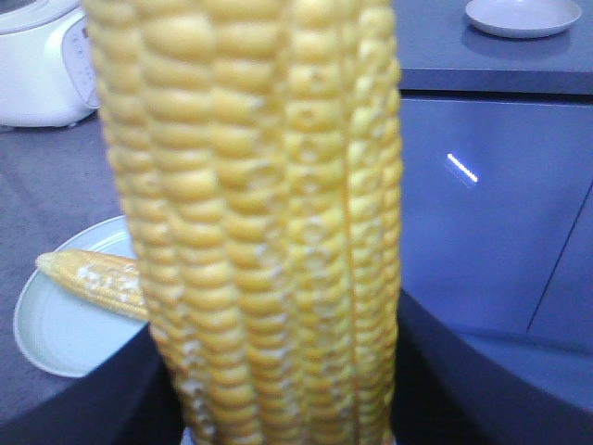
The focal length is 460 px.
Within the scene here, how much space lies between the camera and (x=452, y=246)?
3.337 ft

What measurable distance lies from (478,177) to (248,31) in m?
0.901

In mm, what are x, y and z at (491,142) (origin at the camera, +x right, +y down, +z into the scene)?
(370, -106, 824)

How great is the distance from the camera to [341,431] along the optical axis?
3.57 inches

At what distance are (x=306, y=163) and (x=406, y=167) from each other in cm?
88.4

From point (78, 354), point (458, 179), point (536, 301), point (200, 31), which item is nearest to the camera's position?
point (200, 31)

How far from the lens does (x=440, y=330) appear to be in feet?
0.290

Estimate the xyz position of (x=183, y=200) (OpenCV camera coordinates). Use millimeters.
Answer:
(-16, 0, 73)

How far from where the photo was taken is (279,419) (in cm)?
8.8

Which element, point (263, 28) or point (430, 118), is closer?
point (263, 28)

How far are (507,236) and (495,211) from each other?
7.5 cm

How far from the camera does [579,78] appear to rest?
2.329 ft

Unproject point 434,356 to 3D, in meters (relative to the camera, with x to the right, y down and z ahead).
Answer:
(0.026, 0.027, 0.080)

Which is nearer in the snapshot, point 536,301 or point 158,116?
point 158,116

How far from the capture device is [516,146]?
818mm

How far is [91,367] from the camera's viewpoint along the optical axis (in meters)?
0.381

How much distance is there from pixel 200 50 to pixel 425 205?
0.947 meters

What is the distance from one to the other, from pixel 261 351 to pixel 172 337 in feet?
0.056

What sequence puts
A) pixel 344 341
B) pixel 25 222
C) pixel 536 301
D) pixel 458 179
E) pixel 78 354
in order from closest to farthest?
pixel 344 341, pixel 78 354, pixel 25 222, pixel 458 179, pixel 536 301

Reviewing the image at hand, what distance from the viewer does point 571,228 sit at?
90.1cm

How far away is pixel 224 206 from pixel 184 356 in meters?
0.032

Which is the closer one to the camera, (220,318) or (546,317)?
(220,318)

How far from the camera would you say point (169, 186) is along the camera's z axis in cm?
7.3
